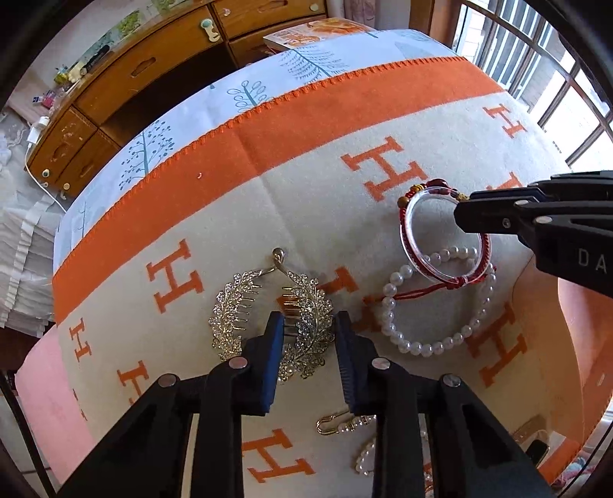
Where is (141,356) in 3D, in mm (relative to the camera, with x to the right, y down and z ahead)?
(-128, 76, 142)

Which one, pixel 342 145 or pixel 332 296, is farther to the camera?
pixel 342 145

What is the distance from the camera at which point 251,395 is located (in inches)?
2.66

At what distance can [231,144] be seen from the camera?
17.1 centimetres

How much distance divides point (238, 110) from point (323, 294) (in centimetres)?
18.3

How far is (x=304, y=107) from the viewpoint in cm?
16.9

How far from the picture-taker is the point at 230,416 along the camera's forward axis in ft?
0.174

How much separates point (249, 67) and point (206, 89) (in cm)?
5.8

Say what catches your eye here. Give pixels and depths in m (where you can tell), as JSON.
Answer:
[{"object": "red beaded cord", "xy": [405, 231]}, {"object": "gold pearl pin", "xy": [340, 425], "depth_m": 0.114}, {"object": "pearl bracelet", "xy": [433, 337]}, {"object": "gold leaf-shaped hair comb", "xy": [302, 326], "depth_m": 0.127}]

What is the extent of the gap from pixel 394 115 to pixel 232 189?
14.1 cm

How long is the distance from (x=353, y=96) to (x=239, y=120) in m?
0.102

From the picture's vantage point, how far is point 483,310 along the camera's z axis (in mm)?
115

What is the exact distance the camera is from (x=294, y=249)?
14.2cm

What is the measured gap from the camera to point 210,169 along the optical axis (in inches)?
6.59

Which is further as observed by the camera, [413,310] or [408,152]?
[408,152]

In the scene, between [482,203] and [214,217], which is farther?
[214,217]

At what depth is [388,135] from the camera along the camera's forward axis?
0.152m

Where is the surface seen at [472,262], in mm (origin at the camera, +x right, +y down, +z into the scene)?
(107, 2, 123)
